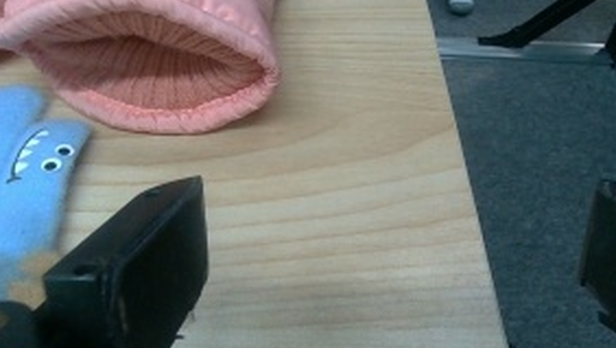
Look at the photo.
Which is the far one, pixel 409,187 or pixel 564,64?
Pixel 564,64 is farther.
how about pixel 199,82, is it farther than 0.31 m from the camera
Answer yes or no.
No.
Need depth of pixel 339,244 from the camera.
I'd estimate 0.138 m.
Depth reading at pixel 593,22?
Close to 1.310 m.
What's the depth of pixel 241,73 in this frame?
Roughly 0.160 m.
Depth to pixel 228,176, please.
I'd estimate 0.159 m.
